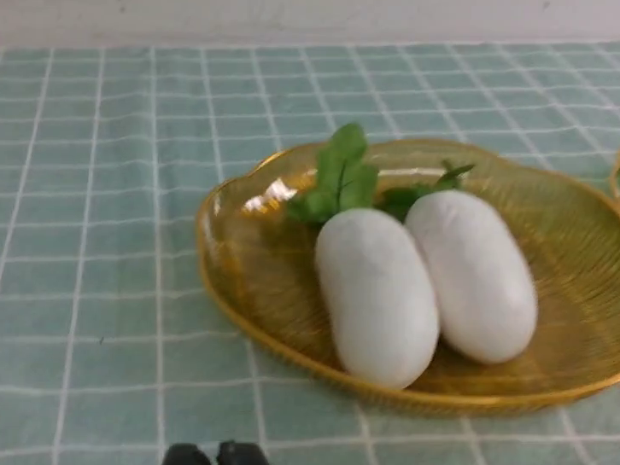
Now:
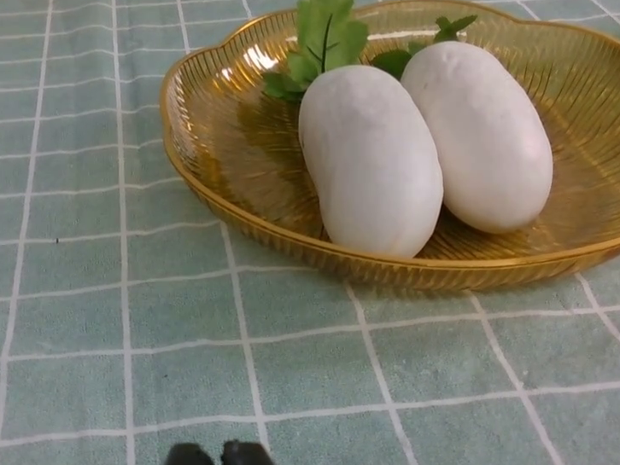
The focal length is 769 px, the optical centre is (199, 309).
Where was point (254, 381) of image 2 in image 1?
out of view
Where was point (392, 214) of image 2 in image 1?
[396, 346]
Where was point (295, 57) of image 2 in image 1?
[314, 193]
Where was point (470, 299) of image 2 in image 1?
[461, 421]
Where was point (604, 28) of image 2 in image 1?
[593, 170]
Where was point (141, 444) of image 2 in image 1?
out of view
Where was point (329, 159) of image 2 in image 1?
[344, 290]
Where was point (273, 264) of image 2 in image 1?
[291, 375]
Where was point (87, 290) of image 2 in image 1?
[128, 389]
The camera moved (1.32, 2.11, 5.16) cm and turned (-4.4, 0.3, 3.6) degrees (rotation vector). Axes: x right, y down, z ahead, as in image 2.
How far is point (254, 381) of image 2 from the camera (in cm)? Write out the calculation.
Same point in image 1: out of view, so can't triangulate
Depth by eye: about 29.0 cm
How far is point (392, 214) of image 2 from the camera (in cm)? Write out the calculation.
Same point in image 1: (396, 346)
Lens distortion: small
Without the rotation = (396, 346) rotated by (4.4, -0.3, -3.6) degrees = (392, 275)
Shift in y = 275 - 214 = 61 px
Pixels from centre = 275 - 309 = -34 px
Depth = (focal length * move down - pixels from centre * move ahead) / shift = (769 * 2.11 - (-34) * 5.16) / 61 = (1622.59 - (-175.44)) / 61 = 1798.03 / 61 = 29.5 cm
